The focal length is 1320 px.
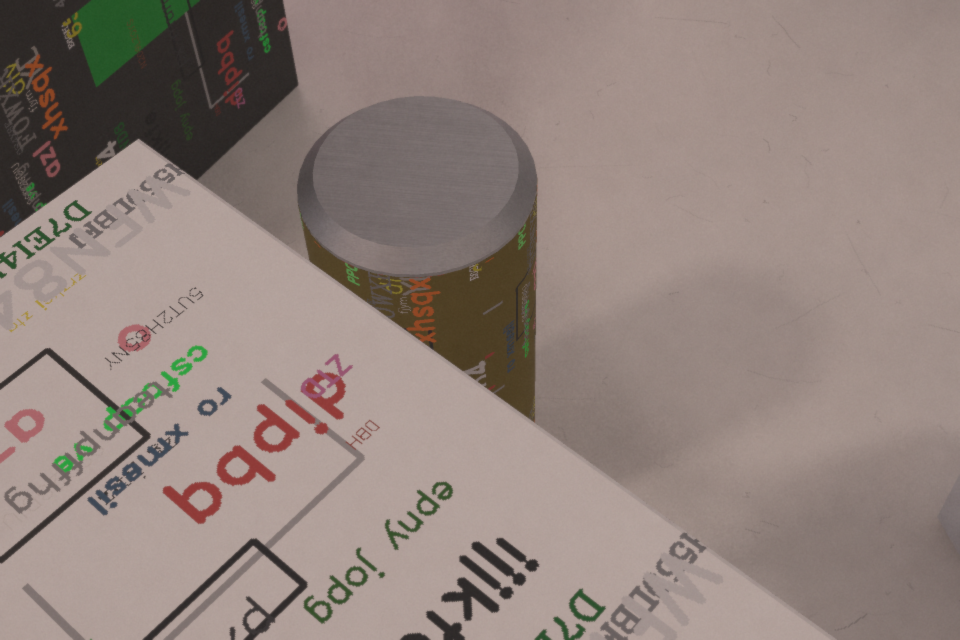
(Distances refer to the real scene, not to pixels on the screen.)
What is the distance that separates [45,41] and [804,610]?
0.268 metres

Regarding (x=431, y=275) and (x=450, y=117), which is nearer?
(x=431, y=275)

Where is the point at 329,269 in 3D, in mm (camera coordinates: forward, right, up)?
(287, -33, 11)

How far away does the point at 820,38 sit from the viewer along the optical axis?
506 millimetres

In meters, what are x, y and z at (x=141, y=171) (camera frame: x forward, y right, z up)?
(0.175, -0.045, 0.020)

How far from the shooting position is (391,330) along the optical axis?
15.8 cm

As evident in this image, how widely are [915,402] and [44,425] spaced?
31.5 centimetres

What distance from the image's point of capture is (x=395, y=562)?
0.458 feet

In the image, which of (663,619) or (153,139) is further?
(153,139)

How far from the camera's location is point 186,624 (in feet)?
0.447

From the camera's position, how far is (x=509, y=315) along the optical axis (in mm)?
302

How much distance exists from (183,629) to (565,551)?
4.0 cm

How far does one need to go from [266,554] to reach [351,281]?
0.147 meters

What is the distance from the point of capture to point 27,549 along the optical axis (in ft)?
0.465

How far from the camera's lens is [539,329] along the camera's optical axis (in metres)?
0.427

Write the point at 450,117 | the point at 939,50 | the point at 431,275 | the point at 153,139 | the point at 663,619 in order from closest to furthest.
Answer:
the point at 663,619 < the point at 431,275 < the point at 450,117 < the point at 153,139 < the point at 939,50

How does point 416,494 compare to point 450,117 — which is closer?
point 416,494

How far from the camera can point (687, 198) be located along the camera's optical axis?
18.09 inches

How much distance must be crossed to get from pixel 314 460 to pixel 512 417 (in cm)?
2.3

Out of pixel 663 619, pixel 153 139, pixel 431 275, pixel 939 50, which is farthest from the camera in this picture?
pixel 939 50

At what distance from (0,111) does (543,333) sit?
0.579 ft

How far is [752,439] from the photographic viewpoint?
1.314ft

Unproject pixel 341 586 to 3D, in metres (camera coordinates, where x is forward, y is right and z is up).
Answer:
(0.138, -0.014, -0.028)
